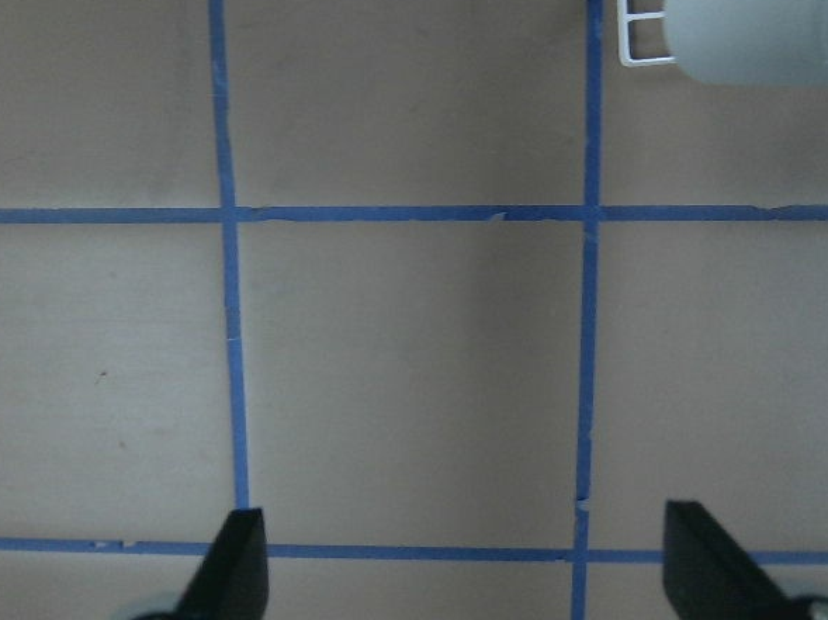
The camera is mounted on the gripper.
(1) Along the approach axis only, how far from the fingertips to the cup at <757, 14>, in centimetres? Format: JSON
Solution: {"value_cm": 13.4}
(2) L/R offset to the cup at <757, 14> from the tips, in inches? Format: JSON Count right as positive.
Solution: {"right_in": 5.3}
